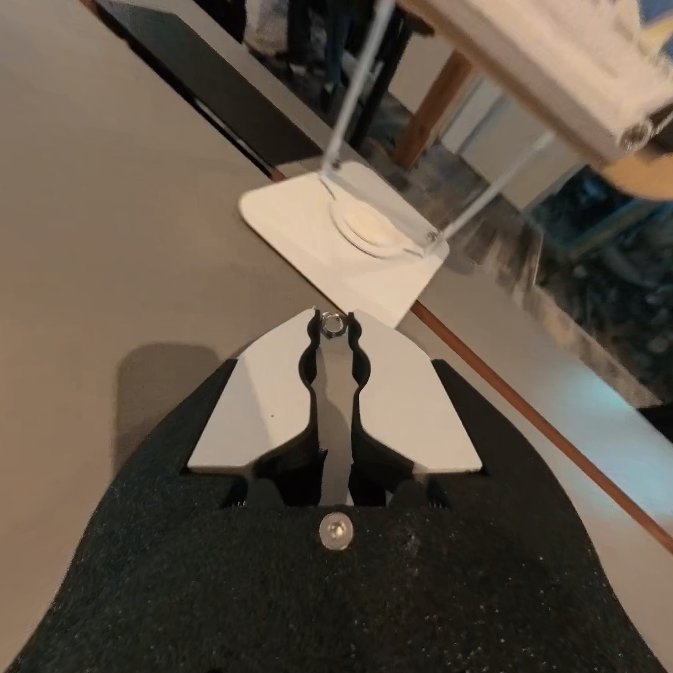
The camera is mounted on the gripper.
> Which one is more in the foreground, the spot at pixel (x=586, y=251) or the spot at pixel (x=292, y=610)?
spot at pixel (x=292, y=610)
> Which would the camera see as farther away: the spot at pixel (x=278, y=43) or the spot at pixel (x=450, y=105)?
spot at pixel (x=278, y=43)
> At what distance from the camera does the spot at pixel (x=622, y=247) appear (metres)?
2.31
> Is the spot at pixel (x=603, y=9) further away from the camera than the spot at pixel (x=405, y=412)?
Yes
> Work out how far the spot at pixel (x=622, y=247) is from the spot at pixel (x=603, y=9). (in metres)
3.13
